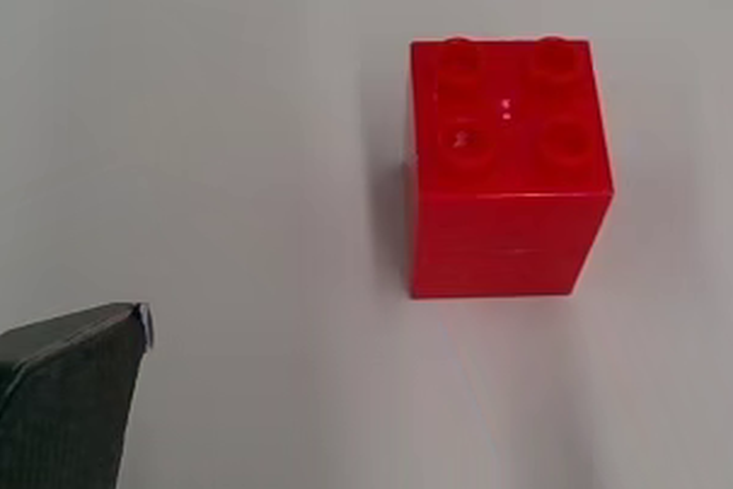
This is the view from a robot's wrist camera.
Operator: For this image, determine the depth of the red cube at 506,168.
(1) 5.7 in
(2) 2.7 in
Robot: (1) 5.7 in
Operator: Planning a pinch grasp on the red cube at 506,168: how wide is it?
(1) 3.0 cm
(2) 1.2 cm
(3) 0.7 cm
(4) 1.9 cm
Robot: (1) 3.0 cm
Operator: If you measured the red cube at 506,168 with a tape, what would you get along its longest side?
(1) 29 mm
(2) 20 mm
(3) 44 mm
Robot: (3) 44 mm
